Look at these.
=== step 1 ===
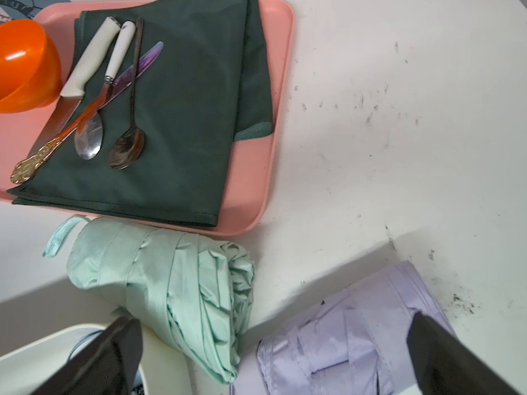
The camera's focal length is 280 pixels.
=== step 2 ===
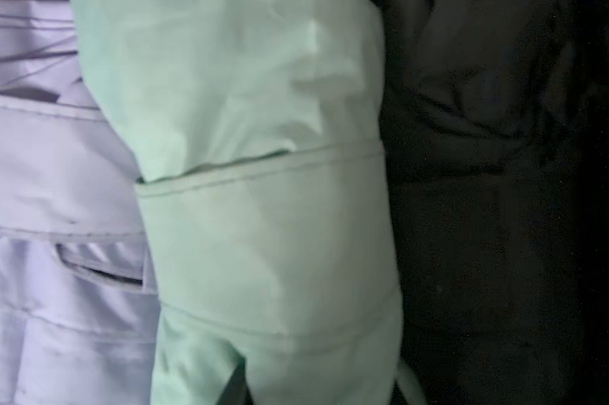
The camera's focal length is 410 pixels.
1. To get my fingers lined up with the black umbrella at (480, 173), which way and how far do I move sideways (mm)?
right 34
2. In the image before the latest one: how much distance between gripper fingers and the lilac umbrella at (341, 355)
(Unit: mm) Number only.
123
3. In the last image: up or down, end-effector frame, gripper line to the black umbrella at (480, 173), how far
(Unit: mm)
up 48
